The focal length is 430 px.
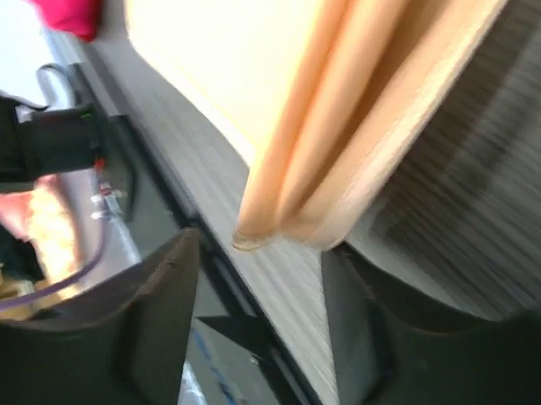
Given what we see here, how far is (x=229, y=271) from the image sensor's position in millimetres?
273

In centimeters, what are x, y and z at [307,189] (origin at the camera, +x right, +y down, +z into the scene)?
(1.2, -0.4, 13.5)

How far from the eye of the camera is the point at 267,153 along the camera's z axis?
13.9 cm

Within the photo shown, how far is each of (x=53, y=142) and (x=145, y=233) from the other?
0.405 feet

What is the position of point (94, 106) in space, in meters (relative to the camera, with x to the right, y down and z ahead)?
(-0.177, -0.097, 0.421)

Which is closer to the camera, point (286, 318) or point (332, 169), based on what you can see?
point (332, 169)

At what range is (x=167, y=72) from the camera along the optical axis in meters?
0.27

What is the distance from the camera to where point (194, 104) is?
24.3 cm

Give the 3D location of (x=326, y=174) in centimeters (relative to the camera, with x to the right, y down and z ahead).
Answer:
(1.7, -0.9, 13.1)

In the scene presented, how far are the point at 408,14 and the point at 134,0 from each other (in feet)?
0.79

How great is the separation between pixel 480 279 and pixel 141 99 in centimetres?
27.8

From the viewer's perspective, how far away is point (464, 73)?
0.11 metres

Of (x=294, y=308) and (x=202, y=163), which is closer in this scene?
(x=294, y=308)

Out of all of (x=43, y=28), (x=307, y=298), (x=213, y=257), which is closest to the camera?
(x=307, y=298)

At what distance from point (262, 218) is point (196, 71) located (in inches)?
4.88

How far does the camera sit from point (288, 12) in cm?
15.8

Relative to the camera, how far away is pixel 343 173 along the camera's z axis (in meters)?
0.12

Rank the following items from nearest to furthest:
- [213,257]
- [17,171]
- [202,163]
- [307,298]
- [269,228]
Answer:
1. [269,228]
2. [307,298]
3. [202,163]
4. [213,257]
5. [17,171]

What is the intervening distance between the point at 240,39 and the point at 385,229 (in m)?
0.11

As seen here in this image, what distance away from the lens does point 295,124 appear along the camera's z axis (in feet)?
0.43

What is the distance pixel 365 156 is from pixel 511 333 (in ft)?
0.27

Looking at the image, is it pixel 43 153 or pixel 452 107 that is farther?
pixel 43 153

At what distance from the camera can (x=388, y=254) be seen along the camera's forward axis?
0.14 meters
